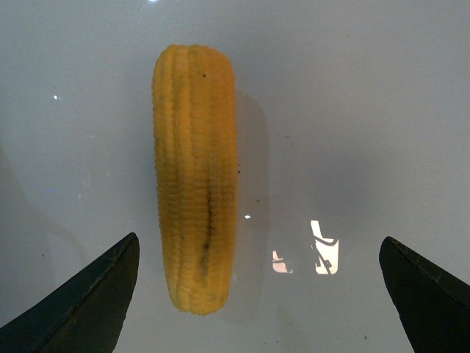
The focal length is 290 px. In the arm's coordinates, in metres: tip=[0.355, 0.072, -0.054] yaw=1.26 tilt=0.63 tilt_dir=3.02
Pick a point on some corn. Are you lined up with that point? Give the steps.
Corn: at (193, 84)
Where the gripper would land if lowered straight down: (265, 226)
Gap right in the picture ≈ -0.037 m
Gap up in the picture ≈ 0.077 m
Picture right, in the arm's axes = (cos(yaw), sin(yaw)) = (cos(1.26), sin(1.26)) = (0.306, 0.952)
Picture up, in the arm's axes = (-sin(yaw), cos(yaw)) = (-0.952, 0.306)
Move = gap right · picture right + gap up · picture up = -0.037 · (0.306, 0.952) + 0.077 · (-0.952, 0.306) = (-0.085, -0.012) m
New position = tip + move = (0.355, 0.072) + (-0.085, -0.012) = (0.270, 0.060) m
Distance to move = √((-0.085)² + (-0.012)²) = 0.086 m
Lined up (within 0.02 m)? 0.086 ≥ 0.02, so no
